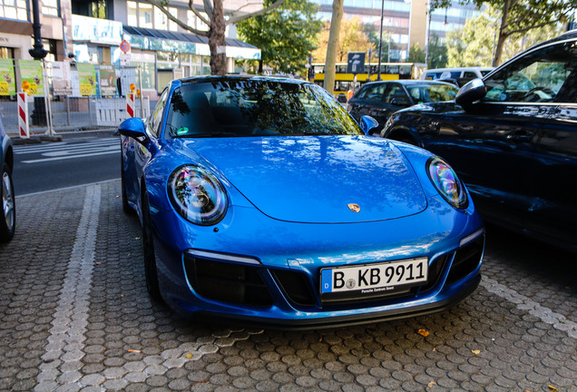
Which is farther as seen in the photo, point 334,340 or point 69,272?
point 69,272

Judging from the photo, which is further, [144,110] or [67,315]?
[144,110]

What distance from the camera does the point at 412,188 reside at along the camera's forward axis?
289 cm

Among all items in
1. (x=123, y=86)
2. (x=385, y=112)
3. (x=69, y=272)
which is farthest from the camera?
(x=123, y=86)

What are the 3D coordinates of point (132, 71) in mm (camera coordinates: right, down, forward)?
(-4806, -3853, 16609)

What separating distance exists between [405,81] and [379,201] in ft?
28.2

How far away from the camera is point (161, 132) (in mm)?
3547

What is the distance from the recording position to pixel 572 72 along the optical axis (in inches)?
141

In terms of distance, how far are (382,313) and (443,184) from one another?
92 cm

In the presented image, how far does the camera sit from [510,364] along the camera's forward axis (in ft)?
8.16

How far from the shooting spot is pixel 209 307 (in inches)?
96.9

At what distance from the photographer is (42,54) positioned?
52.0 ft

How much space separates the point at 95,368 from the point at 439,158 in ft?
7.28

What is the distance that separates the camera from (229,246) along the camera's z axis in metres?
2.40

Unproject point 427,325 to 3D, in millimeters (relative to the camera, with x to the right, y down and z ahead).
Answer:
(748, 694, 2887)

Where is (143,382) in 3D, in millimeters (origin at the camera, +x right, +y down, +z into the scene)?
(-617, 795, 2293)

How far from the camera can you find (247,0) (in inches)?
1532

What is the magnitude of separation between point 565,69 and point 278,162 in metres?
2.16

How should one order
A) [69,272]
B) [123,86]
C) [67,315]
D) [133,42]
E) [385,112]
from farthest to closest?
1. [133,42]
2. [123,86]
3. [385,112]
4. [69,272]
5. [67,315]

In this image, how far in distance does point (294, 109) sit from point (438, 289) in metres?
1.86

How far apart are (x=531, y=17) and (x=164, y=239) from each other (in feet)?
88.1

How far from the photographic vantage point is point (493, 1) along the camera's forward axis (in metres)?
24.0

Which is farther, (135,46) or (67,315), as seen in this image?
(135,46)
